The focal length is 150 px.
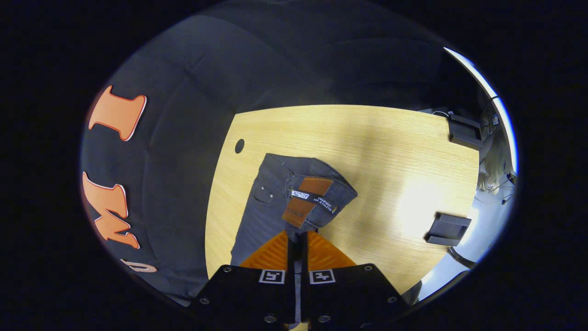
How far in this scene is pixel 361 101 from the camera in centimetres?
76.8

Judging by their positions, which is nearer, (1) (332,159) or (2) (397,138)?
(2) (397,138)

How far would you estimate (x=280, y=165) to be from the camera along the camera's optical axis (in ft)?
1.11

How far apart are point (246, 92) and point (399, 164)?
2.060ft

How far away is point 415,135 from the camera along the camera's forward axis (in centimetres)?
19.5

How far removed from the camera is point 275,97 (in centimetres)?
63.4

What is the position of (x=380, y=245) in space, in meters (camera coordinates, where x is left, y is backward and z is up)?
(-0.145, -0.187, -0.146)

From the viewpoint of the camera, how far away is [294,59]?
47.8 cm

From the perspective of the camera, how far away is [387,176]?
0.21 m

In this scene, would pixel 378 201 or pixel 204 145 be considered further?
pixel 204 145

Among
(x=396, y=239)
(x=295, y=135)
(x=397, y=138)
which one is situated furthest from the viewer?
(x=295, y=135)

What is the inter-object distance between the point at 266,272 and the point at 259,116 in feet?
1.61

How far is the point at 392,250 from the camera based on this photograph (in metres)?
0.17

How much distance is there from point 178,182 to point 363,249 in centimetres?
60.1

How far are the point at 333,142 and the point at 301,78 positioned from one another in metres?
0.52

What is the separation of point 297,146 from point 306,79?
1.666 ft

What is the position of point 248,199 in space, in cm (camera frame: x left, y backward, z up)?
(12.3, -37.4, -9.2)

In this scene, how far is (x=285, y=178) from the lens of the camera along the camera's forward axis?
31.9cm

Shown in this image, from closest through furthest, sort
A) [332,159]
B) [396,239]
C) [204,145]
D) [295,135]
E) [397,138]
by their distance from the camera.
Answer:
[396,239]
[397,138]
[332,159]
[295,135]
[204,145]

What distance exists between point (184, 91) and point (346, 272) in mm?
615

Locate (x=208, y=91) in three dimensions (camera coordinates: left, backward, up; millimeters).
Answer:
(325, -409, 333)

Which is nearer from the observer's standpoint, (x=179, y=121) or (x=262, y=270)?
(x=262, y=270)

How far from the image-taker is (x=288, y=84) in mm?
595
